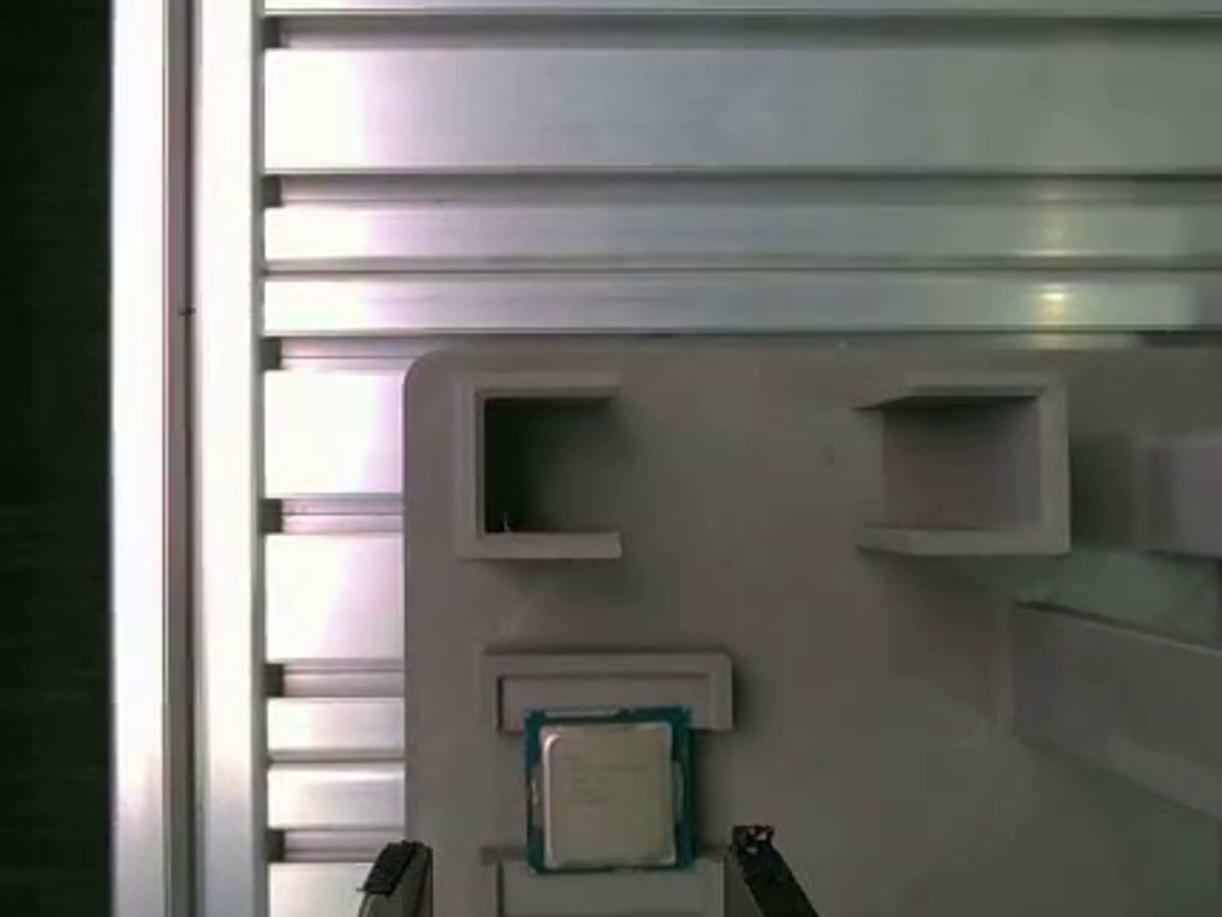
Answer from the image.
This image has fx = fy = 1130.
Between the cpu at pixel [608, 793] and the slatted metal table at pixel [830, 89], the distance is 18 centimeters.
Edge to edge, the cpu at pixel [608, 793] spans 4 centimeters.
